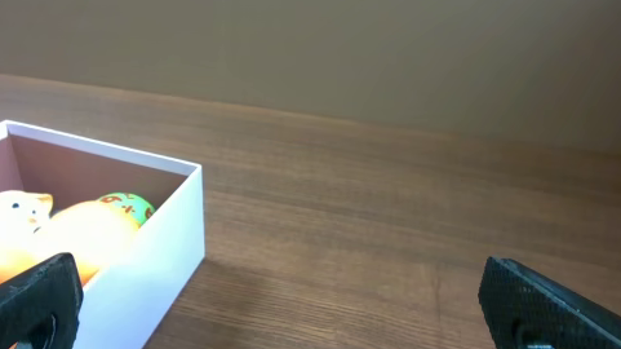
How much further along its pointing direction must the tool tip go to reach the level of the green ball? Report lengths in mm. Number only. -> 192
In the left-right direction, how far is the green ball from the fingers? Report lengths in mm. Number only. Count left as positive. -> 124
